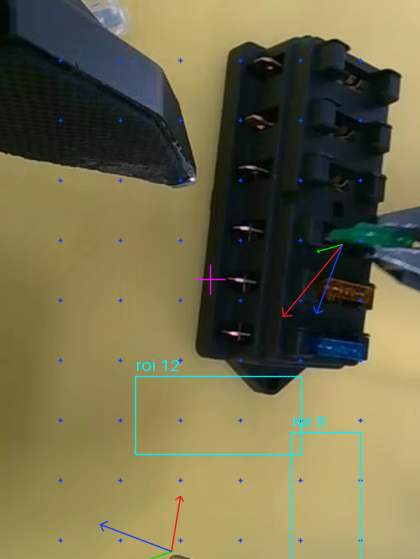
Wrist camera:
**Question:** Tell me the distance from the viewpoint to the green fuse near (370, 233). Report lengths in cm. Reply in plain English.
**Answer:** Close to 14.5 centimeters.

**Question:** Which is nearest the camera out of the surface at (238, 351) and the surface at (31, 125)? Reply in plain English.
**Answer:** Closer: the surface at (31, 125)

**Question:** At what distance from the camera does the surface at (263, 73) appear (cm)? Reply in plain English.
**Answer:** Roughly 17.1 centimeters.

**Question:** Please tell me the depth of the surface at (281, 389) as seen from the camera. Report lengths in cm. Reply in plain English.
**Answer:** That's 18.8 centimeters.

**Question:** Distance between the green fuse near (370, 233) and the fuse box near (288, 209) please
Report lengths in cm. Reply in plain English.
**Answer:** That's roughly 2.3 centimeters.

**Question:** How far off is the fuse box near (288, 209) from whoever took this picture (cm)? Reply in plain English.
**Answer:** 15.2 centimeters, roughly.

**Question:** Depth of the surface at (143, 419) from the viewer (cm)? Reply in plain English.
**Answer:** Around 15.8 centimeters.

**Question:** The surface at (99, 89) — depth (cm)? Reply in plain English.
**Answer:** 6.6 centimeters, roughly.

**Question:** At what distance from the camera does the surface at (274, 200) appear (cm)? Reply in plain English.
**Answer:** Roughly 15.6 centimeters from the viewpoint.

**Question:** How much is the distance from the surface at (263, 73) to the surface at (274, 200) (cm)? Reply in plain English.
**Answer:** Looks like 4.3 centimeters.

